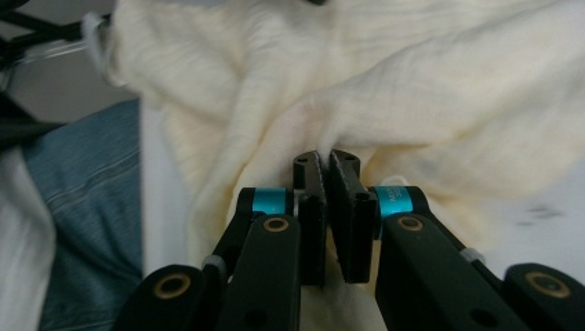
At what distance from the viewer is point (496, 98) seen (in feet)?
0.456

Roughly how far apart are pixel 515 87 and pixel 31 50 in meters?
1.706

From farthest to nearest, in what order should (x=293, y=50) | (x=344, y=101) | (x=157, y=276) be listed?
(x=293, y=50) > (x=344, y=101) > (x=157, y=276)

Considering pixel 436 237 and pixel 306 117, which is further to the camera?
pixel 306 117

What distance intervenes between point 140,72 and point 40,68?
142.1 centimetres

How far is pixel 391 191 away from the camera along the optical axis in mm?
84

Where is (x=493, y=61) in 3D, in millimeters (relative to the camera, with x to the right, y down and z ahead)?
(94, -49, 139)

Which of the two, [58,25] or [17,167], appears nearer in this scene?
[17,167]

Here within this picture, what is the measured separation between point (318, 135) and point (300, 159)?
0.027m

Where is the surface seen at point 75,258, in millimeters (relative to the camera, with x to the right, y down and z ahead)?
(-168, 72, 230)

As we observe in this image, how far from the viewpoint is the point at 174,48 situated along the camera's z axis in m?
0.180

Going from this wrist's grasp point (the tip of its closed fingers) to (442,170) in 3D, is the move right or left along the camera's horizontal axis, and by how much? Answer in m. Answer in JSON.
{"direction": "right", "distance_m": 0.055}

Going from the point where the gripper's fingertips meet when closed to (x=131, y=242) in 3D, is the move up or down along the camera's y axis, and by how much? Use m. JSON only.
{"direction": "down", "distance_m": 0.057}

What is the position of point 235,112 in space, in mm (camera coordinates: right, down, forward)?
(-28, -26, 146)

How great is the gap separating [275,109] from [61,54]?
148.3 cm

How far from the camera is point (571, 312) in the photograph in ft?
0.158

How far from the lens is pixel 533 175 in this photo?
124 millimetres

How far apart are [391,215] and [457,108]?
0.086m

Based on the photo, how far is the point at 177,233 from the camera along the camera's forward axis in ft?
0.414

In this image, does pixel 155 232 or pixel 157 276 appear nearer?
pixel 157 276

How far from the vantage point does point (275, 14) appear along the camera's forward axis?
17.0 cm

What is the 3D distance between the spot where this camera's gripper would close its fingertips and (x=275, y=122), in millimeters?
41

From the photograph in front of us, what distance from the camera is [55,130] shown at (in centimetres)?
28.5

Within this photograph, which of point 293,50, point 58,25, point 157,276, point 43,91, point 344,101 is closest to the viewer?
point 157,276

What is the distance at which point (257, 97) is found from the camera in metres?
0.146

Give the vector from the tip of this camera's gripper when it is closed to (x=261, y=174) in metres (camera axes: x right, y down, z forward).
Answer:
(-0.022, -0.003, 0.017)
